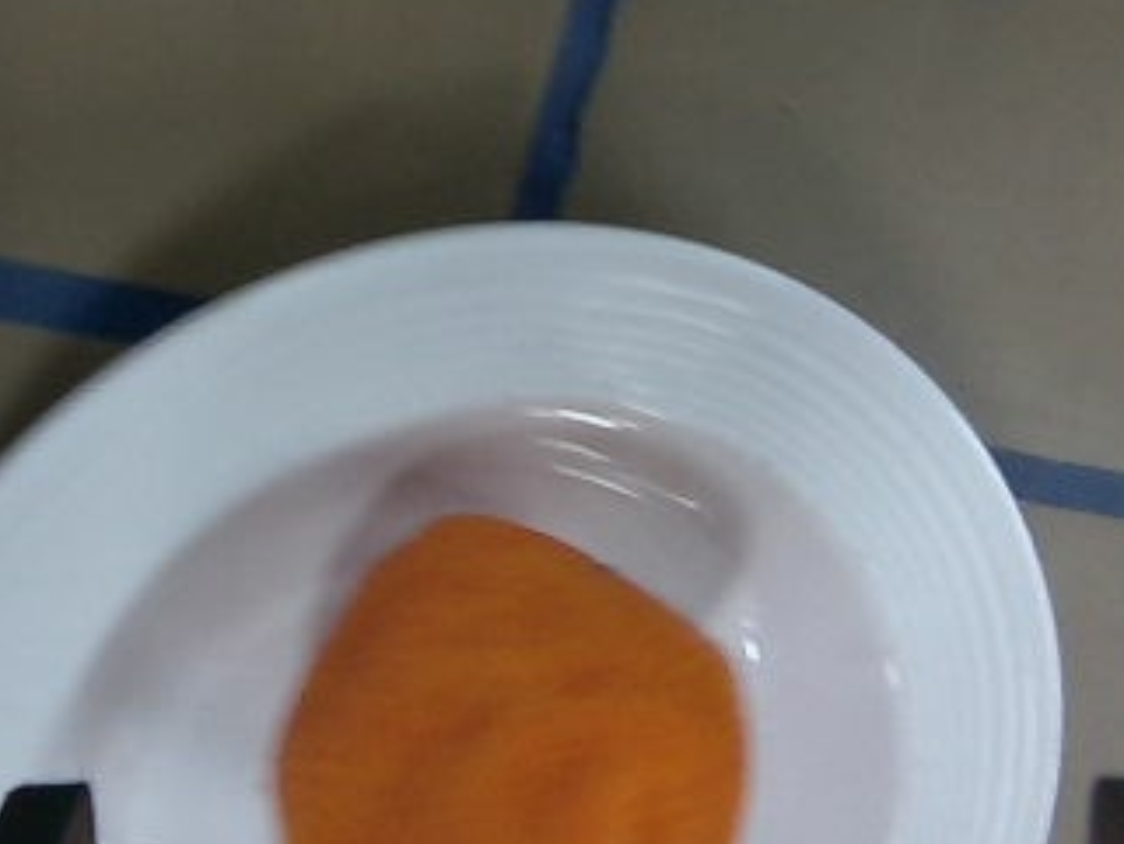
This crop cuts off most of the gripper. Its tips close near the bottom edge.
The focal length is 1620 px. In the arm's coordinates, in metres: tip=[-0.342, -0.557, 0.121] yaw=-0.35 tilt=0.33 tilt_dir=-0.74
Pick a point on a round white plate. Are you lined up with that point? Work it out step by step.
Round white plate: at (656, 400)
Spot straight below the gripper: (334, 466)
Gap right in the image ≈ 0.054 m
Gap up in the image ≈ 0.005 m
Image right, in the arm's axes = (cos(yaw), sin(yaw)) = (cos(-0.35), sin(-0.35)) = (0.939, -0.343)
Image up, in the arm's axes = (-sin(yaw), cos(yaw)) = (0.343, 0.939)
Move = gap right × image right + gap up × image up = 0.054 × (0.939, -0.343) + 0.005 × (0.343, 0.939) = (0.052, -0.014) m
Goal = tip + move = (-0.342, -0.557) + (0.052, -0.014) = (-0.290, -0.571) m
Distance to move = √(0.052² + (-0.014)²) = 0.054 m
Lined up (within 0.02 m)? 0.054 ≥ 0.02, so no
